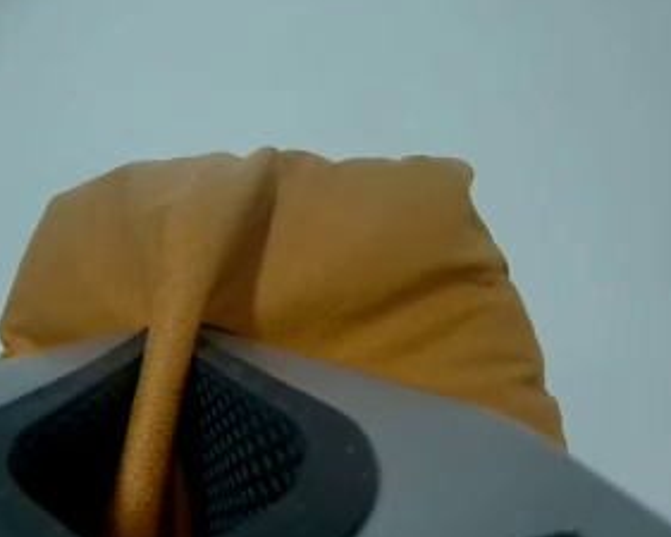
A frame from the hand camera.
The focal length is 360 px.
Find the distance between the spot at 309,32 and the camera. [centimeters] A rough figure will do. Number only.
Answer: 35
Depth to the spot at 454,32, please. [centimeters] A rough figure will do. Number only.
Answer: 34
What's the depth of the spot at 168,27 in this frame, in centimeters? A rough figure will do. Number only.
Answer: 36
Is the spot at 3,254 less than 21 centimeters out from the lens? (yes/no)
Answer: No
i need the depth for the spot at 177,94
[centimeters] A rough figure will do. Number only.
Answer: 36
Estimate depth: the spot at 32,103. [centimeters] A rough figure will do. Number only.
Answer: 37
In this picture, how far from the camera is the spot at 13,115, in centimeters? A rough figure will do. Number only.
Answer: 38
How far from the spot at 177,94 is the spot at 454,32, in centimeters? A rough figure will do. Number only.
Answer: 32
